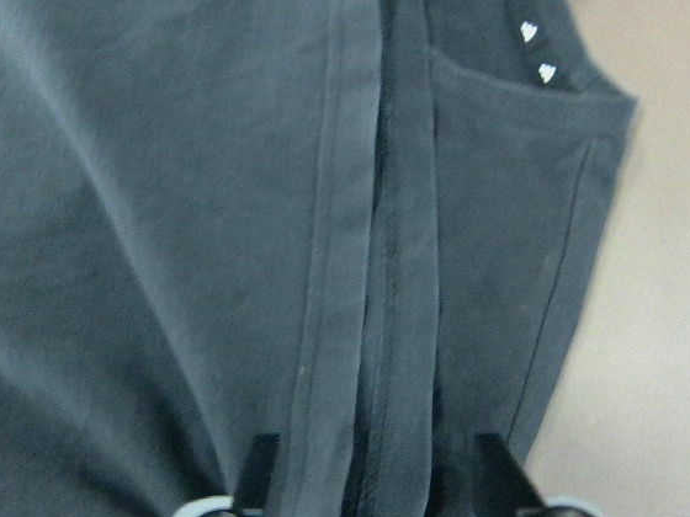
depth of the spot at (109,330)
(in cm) Approx. 22.5 centimeters.
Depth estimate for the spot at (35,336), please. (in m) Approx. 0.223 meters.
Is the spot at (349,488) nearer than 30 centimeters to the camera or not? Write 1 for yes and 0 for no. 1
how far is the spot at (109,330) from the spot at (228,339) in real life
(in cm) Approx. 4.9 centimeters.
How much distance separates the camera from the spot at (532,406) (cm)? Approx. 20.8 centimeters.
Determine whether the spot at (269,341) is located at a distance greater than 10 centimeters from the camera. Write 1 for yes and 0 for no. 1
